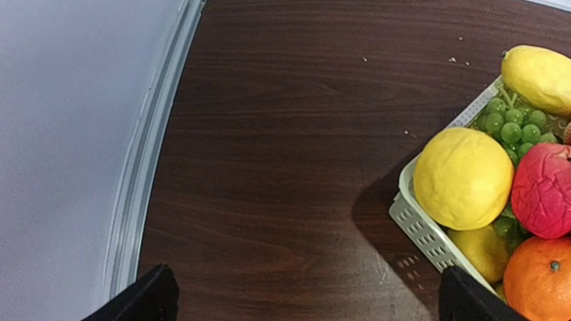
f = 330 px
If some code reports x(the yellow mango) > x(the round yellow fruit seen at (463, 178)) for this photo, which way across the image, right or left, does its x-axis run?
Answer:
right
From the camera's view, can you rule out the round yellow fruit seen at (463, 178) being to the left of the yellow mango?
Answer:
no
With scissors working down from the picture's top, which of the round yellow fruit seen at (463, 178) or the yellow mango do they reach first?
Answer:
the yellow mango
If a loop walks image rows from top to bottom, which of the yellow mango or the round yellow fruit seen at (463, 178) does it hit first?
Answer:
the yellow mango
